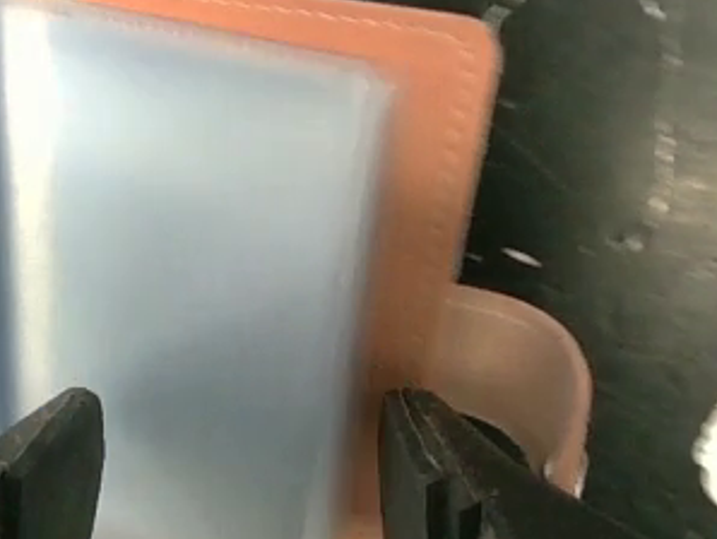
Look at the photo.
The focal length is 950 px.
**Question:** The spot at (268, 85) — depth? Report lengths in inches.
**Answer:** It's roughly 5.0 in from the lens.

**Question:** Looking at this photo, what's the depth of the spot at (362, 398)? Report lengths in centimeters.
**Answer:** Its depth is about 14.8 cm.

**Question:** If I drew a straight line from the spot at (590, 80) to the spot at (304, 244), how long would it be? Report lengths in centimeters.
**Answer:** Best guess: 4.6 cm.

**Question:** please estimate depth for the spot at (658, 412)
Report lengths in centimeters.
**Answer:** About 15.2 cm from the camera.

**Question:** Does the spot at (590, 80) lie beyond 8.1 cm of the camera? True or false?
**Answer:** True

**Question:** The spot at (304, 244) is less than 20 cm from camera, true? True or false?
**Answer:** True

